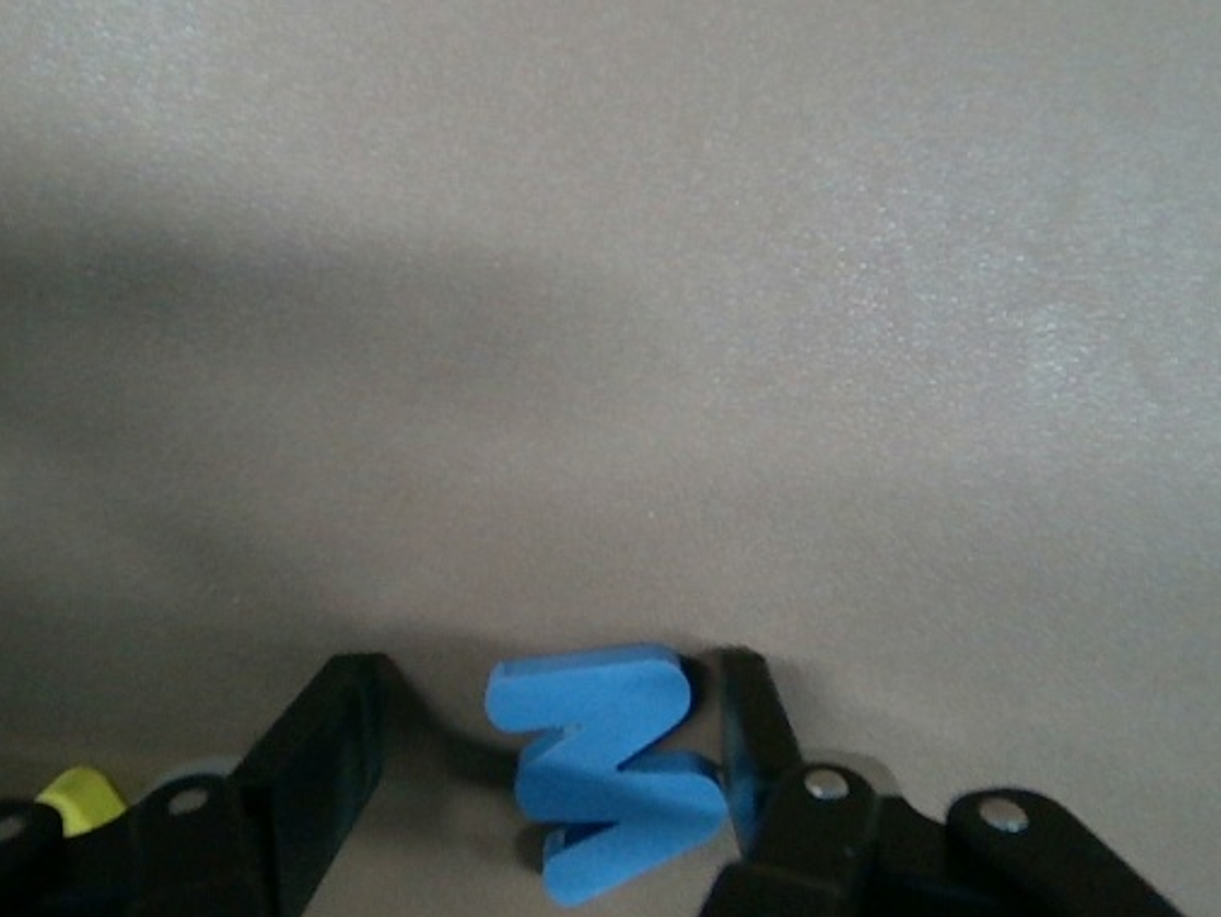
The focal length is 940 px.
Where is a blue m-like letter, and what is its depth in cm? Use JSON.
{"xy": [633, 809], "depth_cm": 14.8}
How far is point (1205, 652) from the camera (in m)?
0.154
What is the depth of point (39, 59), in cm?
14.6
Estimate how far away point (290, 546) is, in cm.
15.0
